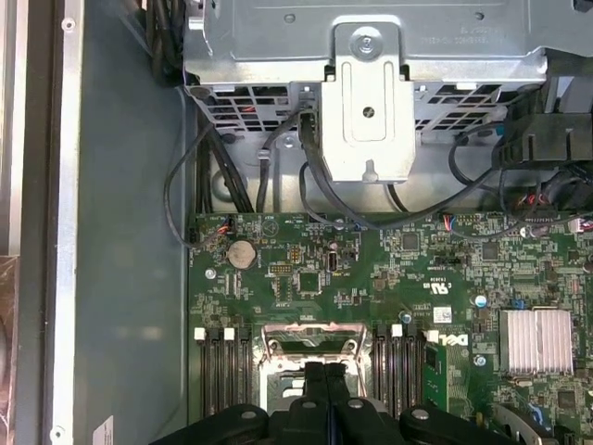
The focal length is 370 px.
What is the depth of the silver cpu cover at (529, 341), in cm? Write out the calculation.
True size ≈ 4.9 cm
Opposite edges: (501, 342), (571, 341)
Size in the image = sqrt((571 - 501)^2 + (342 - 341)^2) = 70 px
Distance = focal length * true size / size in the image = 370 * 4.9 / 70 = 25.9 cm
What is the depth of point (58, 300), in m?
0.12
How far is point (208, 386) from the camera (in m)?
0.26
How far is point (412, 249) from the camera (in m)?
0.27
